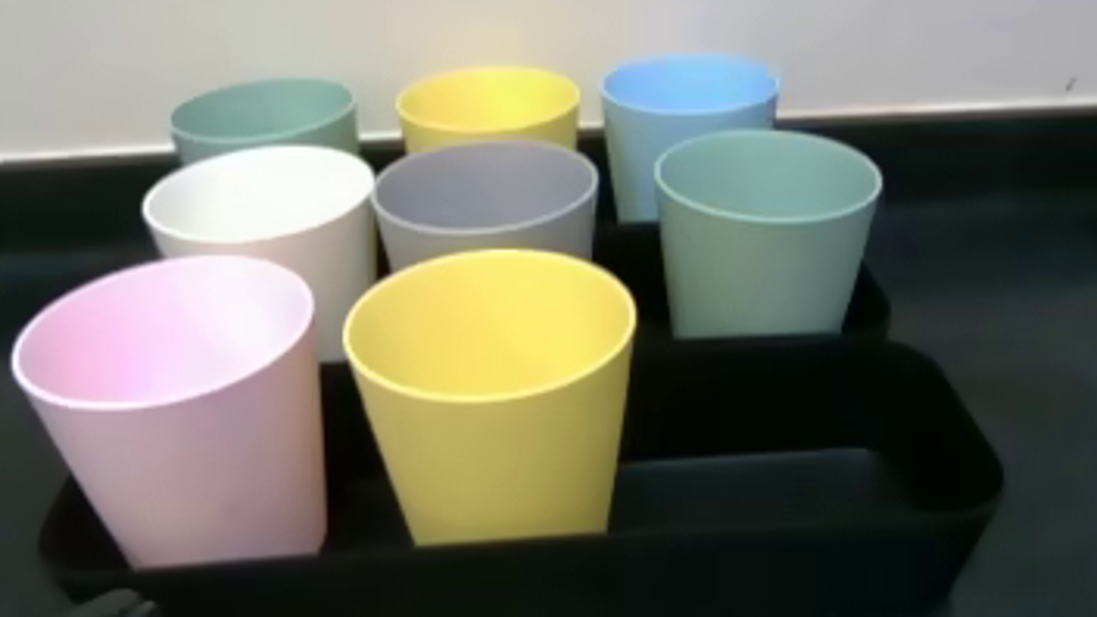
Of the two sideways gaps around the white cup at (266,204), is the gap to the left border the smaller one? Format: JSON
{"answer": "yes"}

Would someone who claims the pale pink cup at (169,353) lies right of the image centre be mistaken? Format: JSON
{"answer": "yes"}

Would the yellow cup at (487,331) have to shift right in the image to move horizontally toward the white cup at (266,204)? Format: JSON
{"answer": "no"}

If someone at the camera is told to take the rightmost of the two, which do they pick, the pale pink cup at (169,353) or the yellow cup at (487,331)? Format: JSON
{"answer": "the yellow cup"}

